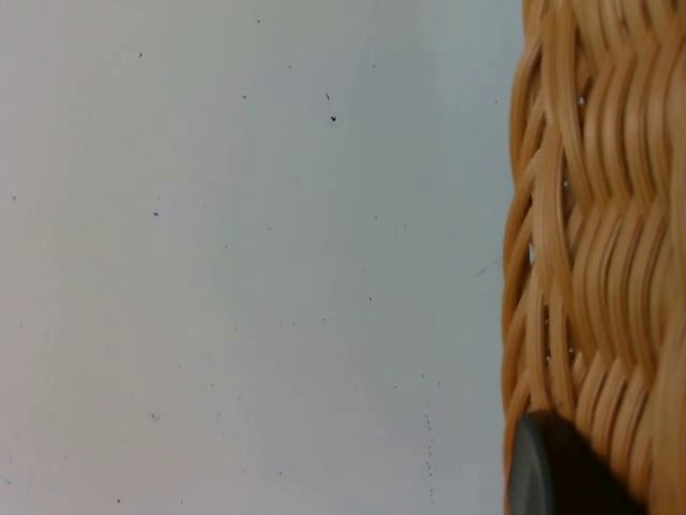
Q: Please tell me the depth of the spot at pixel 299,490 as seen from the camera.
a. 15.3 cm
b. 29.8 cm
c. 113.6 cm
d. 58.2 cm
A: b
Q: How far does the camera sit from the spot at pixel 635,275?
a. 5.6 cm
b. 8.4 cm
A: b
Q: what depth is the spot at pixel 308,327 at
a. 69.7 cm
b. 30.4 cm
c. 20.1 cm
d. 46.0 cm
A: b
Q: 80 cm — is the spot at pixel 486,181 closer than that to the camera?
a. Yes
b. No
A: a
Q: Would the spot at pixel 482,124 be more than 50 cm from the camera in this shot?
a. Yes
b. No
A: b
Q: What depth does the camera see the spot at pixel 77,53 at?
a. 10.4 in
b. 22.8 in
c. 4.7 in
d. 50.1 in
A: a
